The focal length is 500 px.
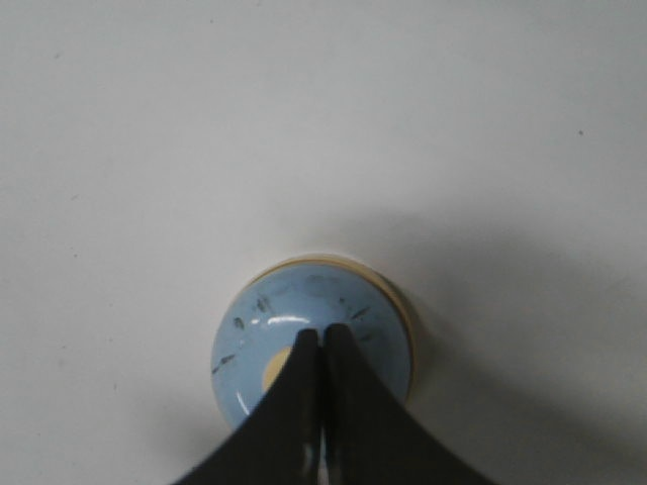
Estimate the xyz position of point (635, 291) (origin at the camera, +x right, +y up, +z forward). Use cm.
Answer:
(9.8, -1.9, 15.7)

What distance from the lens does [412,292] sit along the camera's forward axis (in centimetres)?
16.4

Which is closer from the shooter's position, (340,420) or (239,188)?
(340,420)

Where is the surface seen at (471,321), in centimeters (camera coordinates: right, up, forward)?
(4.9, -3.0, 16.2)

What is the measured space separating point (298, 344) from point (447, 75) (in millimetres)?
107

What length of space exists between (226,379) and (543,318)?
3.95 inches

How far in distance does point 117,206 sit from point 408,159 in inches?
4.07

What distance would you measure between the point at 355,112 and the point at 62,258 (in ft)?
0.38

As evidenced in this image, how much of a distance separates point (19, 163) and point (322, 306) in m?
0.13

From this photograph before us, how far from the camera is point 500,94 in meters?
0.16

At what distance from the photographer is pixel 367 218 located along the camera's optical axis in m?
0.17

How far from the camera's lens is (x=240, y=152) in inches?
6.80

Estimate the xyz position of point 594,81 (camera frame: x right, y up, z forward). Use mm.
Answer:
(87, 47, 160)

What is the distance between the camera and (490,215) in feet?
0.53

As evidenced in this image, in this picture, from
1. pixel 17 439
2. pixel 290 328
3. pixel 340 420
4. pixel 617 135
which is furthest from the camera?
pixel 17 439

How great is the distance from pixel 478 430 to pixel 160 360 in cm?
10.9

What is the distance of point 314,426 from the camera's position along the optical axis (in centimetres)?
7.9

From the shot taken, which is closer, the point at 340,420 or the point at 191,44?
the point at 340,420

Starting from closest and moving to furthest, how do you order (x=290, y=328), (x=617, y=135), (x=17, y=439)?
(x=290, y=328)
(x=617, y=135)
(x=17, y=439)

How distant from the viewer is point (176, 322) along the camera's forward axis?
17.3 centimetres

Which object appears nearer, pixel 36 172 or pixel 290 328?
pixel 290 328

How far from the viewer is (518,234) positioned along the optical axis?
16.1 centimetres

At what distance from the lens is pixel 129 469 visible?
0.571 ft
